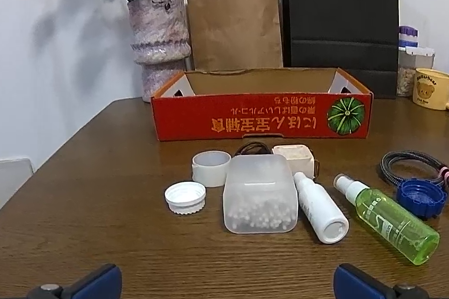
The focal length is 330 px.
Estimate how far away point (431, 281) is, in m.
0.224
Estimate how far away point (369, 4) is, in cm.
61.0
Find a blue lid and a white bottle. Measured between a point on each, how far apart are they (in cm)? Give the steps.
Blue lid: pixel (422, 197), depth: about 31.2 cm
White bottle: pixel (328, 220), depth: about 26.8 cm
Difference across the image: about 12.4 cm
Depth difference = 31.2 - 26.8 = 4.4 cm
Total distance = sqrt(difference across the image^2 + depth difference^2) = sqrt(12.4^2 + 4.4^2) = 13.2 cm
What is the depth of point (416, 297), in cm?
8.4
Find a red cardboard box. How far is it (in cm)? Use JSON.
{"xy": [293, 103], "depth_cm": 46.7}
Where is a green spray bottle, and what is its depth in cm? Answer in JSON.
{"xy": [417, 242], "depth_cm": 23.2}
